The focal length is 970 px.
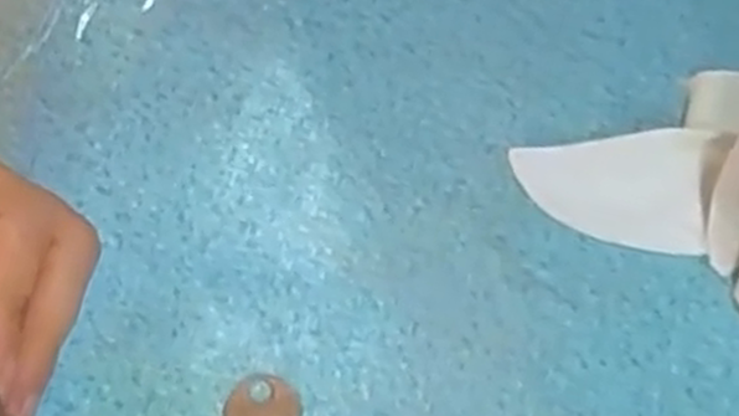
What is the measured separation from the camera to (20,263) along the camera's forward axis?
0.660 feet

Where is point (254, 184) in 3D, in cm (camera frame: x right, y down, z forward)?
(-3.9, -0.8, 32.9)

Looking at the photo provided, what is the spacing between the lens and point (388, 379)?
0.329 metres

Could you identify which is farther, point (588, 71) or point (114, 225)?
point (588, 71)

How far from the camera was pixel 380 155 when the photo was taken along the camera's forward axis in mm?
342

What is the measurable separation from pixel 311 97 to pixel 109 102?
71mm

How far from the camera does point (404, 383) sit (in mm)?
329

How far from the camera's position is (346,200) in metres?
0.335

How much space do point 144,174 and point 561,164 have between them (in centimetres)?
14.5

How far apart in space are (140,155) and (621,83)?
6.95 inches

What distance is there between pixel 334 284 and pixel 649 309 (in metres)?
0.108

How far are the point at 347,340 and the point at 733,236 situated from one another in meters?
0.140

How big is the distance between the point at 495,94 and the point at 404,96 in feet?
0.109

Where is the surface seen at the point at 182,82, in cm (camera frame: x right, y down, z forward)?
(-6.5, -4.4, 33.2)

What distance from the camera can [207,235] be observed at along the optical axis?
324mm

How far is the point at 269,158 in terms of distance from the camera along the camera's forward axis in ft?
1.089

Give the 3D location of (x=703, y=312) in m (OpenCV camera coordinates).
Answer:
(0.112, 0.034, 0.350)

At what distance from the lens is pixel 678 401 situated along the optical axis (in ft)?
1.123

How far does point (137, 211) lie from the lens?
322mm
